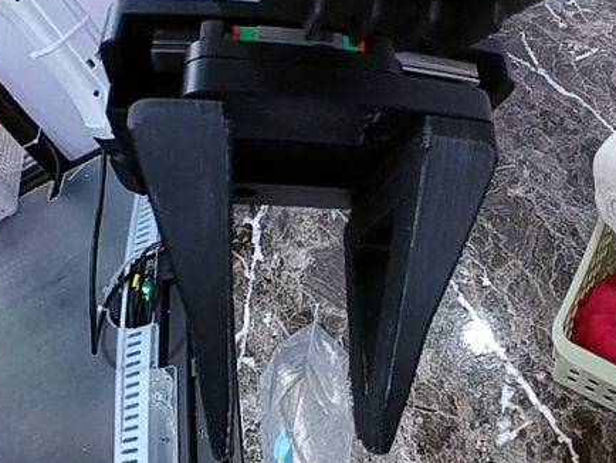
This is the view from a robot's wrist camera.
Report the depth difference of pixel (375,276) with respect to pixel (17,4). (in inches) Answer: -6.9 inches.
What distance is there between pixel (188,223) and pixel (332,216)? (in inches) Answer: 14.7 inches.
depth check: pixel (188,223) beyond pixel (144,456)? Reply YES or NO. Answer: NO.
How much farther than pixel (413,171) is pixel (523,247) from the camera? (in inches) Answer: 10.7 inches.
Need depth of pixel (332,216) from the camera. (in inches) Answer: 18.2 inches.
